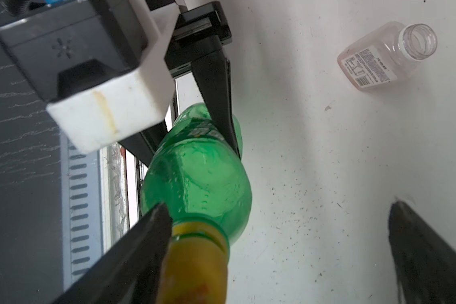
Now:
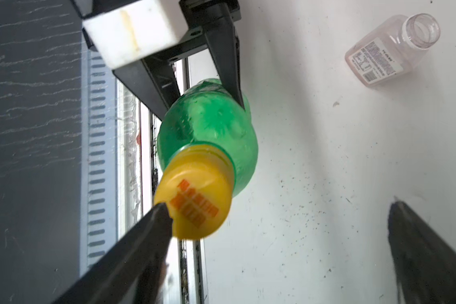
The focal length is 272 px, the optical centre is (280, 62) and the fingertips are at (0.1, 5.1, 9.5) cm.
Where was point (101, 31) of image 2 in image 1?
[70, 115]
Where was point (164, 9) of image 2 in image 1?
[148, 85]
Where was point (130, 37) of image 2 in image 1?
[106, 119]
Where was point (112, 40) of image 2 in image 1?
[85, 124]
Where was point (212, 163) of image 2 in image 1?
[206, 253]
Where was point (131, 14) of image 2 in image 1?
[107, 95]
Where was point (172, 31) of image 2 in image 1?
[158, 109]
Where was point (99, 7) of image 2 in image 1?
[66, 89]
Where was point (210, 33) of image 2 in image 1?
[199, 69]
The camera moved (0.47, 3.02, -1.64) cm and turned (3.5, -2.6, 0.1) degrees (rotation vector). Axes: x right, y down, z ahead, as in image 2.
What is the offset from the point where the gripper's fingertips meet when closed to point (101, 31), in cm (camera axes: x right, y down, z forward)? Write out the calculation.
Match in image 1: (70, 115)
Lens distortion: small
Without the rotation = (70, 115) rotated by (-3.5, 2.6, -0.1) degrees = (86, 131)
Parallax in y = 131 - 31 = 100 px
Pixels from centre = 131 - 62 = 69 px
Depth = (focal length × move down - pixels from centre × move ahead) / parallax = (272 × 3.02 - 69 × (-1.64)) / 100 = (821.44 - (-113.16)) / 100 = 934.6 / 100 = 9.3 cm
Right of the camera = (x - centre x) × depth / focal length = (101 - 280) × 9.3 / 272 = -6.1 cm
Down from the camera = (y - centre y) × depth / focal length = (31 - 62) × 9.3 / 272 = -1.1 cm
Offset = (right, down, depth) - fingertips = (-6.1, -1.1, 9.3) - (0.1, 5.1, 9.5) = (-6.2, -6.2, -0.2) cm
Between the fingers? no
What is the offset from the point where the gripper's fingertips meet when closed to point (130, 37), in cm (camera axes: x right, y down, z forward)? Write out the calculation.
Match in image 1: (106, 119)
Lens distortion: small
Without the rotation = (106, 119) rotated by (-3.5, 2.6, -0.1) degrees = (121, 135)
Parallax in y = 135 - 37 = 98 px
Pixels from centre = 135 - 62 = 73 px
Depth = (focal length × move down - pixels from centre × move ahead) / parallax = (272 × 3.02 - 73 × (-1.64)) / 98 = (821.44 - (-119.72)) / 98 = 941.16 / 98 = 9.6 cm
Right of the camera = (x - centre x) × depth / focal length = (130 - 280) × 9.6 / 272 = -5.3 cm
Down from the camera = (y - centre y) × depth / focal length = (37 - 62) × 9.6 / 272 = -0.9 cm
Offset = (right, down, depth) - fingertips = (-5.3, -0.9, 9.6) - (0.1, 5.1, 9.5) = (-5.4, -6.0, 0.1) cm
Between the fingers? no
